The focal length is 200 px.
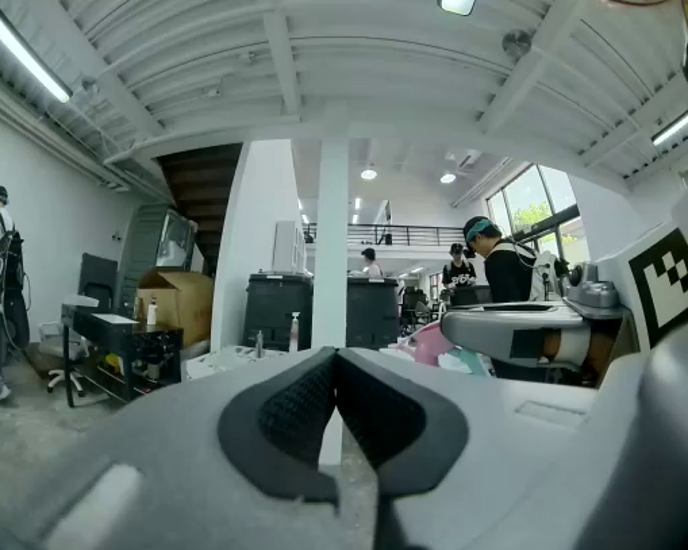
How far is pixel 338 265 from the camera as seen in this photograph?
4.308 ft

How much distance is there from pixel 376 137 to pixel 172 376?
9.309ft

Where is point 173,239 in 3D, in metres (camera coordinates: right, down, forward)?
(-1.821, -0.337, 1.758)

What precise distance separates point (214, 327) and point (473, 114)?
309.0cm

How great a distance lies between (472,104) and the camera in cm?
135.9

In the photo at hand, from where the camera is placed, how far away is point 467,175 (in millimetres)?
5866

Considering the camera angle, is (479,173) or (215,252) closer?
(215,252)

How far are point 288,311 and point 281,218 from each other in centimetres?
190.3

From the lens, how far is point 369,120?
4.933ft

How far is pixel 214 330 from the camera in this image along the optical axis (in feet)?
4.775

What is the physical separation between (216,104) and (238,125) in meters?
0.378

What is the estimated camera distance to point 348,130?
4.756 feet

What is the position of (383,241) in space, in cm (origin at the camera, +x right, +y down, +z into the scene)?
(141.8, -120.2, 721.4)

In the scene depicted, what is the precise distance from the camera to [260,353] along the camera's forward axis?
118.6 cm

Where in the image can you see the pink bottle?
(430, 345)

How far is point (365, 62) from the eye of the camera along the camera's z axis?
107.7 centimetres

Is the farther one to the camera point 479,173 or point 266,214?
point 479,173

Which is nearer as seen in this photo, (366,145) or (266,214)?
(266,214)
